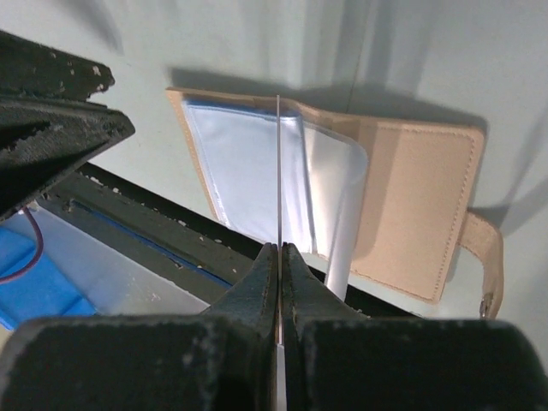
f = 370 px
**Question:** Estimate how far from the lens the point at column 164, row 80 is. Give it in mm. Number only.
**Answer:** 207

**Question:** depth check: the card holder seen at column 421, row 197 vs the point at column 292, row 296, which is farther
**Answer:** card holder seen at column 421, row 197

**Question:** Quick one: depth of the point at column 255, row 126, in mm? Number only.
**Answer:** 178

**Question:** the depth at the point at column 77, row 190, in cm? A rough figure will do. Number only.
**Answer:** 38

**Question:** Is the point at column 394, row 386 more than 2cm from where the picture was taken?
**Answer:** Yes.

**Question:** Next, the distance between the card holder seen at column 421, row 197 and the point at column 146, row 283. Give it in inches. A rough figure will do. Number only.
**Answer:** 15

